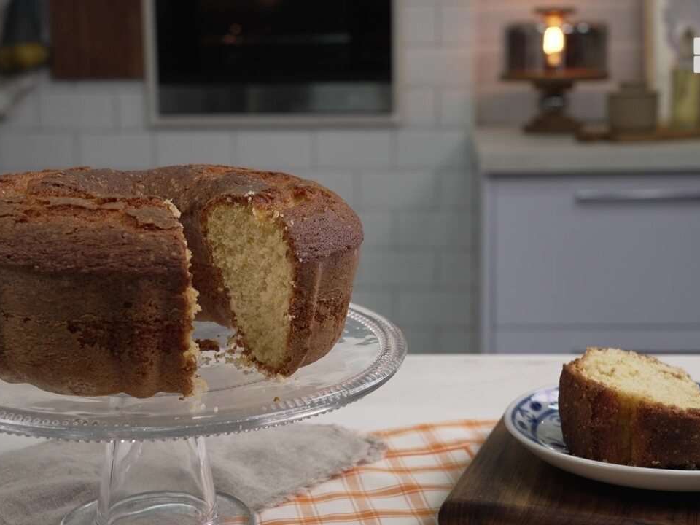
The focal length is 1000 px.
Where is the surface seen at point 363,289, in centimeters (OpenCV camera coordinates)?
(4, 8, 303)

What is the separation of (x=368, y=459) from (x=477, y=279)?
174 cm

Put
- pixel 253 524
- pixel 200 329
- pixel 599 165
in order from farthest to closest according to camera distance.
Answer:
pixel 599 165
pixel 200 329
pixel 253 524

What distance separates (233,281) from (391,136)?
1976mm

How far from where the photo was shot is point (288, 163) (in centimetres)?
294

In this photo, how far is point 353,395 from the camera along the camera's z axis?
2.77 feet

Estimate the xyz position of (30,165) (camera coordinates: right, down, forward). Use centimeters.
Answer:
(-95, -29, 298)

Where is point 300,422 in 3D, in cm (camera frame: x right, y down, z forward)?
(-6, 18, 115)

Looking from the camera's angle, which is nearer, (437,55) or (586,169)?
(586,169)

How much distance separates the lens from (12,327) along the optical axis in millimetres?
874

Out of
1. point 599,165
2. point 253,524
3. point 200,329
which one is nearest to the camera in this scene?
point 253,524

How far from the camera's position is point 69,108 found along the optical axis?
2949 mm

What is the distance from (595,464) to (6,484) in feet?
1.82

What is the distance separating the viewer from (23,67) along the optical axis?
287 cm

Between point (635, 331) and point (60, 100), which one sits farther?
point (60, 100)

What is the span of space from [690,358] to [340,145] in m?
1.68

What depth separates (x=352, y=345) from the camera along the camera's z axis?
102cm

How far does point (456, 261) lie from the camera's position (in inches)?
118

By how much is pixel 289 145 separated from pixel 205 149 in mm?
246

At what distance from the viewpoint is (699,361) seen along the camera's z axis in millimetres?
1369

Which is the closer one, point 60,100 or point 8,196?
point 8,196

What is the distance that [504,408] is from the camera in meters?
1.19

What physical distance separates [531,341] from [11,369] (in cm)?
176
